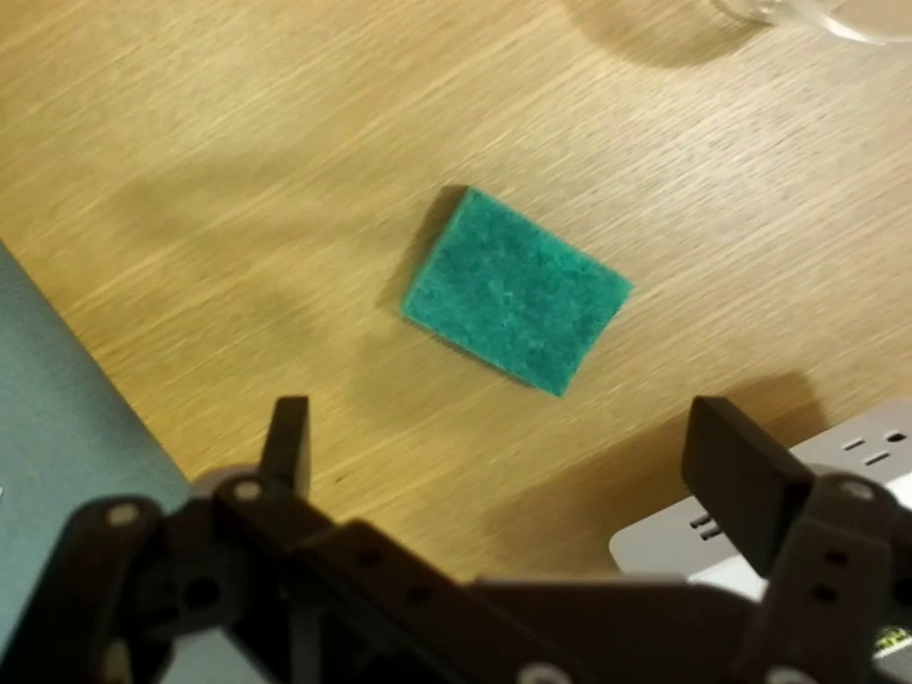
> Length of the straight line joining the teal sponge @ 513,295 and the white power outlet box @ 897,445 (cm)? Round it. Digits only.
16
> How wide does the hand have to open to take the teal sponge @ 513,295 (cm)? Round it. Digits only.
8
